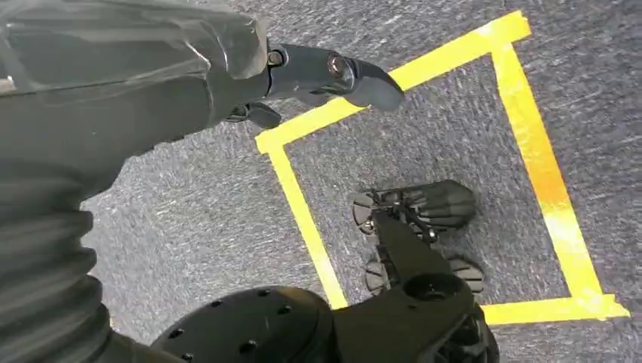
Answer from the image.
**Determine whether the grey carpeted floor seen at <190, 212> is located at a distance greater than 0.48 m from the camera. Return a boolean.**
True

**Which of the two, the surface at <525, 43> or the surface at <487, 219>, is further from the camera?**
The surface at <487, 219>.

**what depth is the surface at <162, 229> at**
0.776 m.

**Calculate the distance from the grey carpeted floor seen at <190, 212> to the surface at <490, 311>.**
0.615 m.

**How far away does the surface at <490, 311> sit from the point where this was shot?**
0.496 m.

